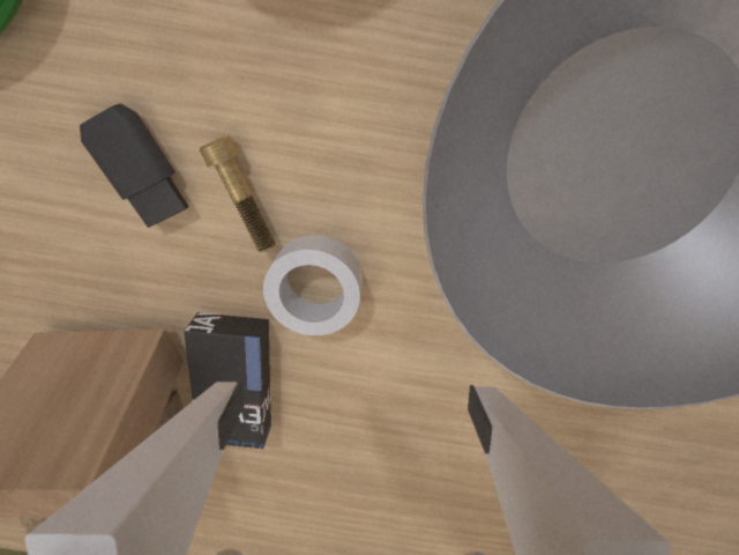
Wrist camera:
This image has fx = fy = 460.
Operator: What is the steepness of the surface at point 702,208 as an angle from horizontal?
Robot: About 0 deg.
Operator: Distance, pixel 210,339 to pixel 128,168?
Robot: About 91 mm.
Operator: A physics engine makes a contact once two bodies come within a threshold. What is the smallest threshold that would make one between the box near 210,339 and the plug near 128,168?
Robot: About 54 mm.
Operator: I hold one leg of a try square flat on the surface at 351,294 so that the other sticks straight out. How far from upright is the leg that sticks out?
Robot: About 0 deg.
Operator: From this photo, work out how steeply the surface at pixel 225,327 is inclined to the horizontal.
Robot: About 90 deg.
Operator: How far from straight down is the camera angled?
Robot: About 27 deg.
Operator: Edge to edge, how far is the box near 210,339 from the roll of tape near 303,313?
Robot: About 15 mm.
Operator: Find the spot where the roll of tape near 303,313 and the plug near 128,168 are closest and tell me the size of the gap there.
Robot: About 48 mm.
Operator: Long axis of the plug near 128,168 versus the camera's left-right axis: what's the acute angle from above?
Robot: About 65 deg.
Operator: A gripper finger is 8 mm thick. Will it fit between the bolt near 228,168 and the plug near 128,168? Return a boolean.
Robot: True
